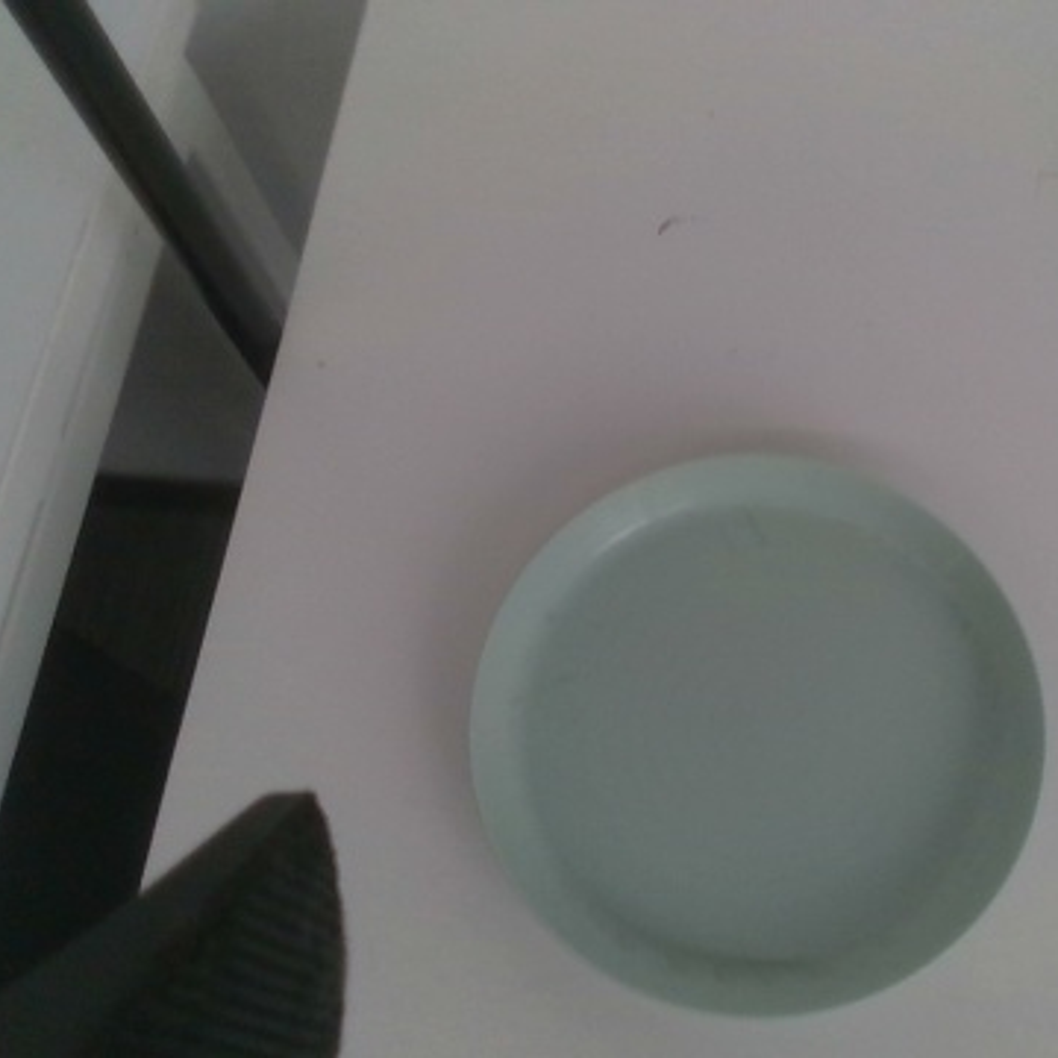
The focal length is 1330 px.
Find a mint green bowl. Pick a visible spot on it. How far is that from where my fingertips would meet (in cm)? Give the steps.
Where the fingertips would meet: pixel (757, 876), depth ~ 11.9 cm
Mint green bowl: pixel (762, 724), depth ~ 44.6 cm
Ahead = object depth - fingertip depth = 44.6 - 11.9 = 32.7 cm
Right of the fingertips ~ 1.3 cm
Down from the fingertips ~ 3.4 cm
Straight-line distance = sqrt(ahead**2 + right**2 + down**2) = sqrt(32.7**2 + 1.3**2 + 3.4**2) = 32.9 cm
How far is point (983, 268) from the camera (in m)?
0.52
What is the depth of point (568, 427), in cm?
49.6
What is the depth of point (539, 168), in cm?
54.3
